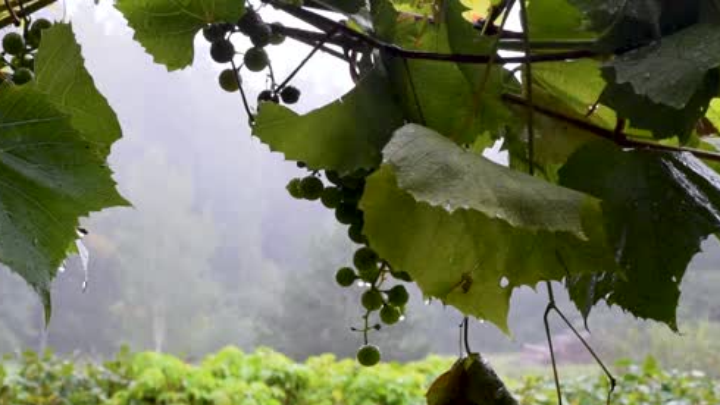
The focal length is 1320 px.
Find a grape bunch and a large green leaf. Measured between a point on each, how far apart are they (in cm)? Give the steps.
Grape bunch: pixel (362, 257), depth ≈ 81.9 cm
Large green leaf: pixel (475, 225), depth ≈ 63.0 cm
Gap in the image plane ≈ 6.8 cm
Depth gap = 81.9 − 63.0 = 18.9 cm
Straight-line distance = √(gap in the image plane² + depth gap²) = √(6.8² + 18.9²) = 20.1 cm
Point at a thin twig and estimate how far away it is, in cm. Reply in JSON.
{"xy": [601, 367], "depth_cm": 78.5}
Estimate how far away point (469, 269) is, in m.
0.645
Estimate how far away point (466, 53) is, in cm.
69.1
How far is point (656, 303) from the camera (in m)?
0.689
